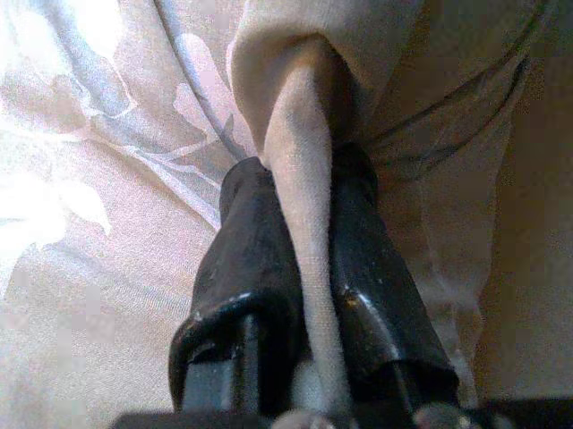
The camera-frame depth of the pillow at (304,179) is 2.4 inches.
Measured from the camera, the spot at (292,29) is 2.4 inches away.
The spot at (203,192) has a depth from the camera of 3.9 inches.
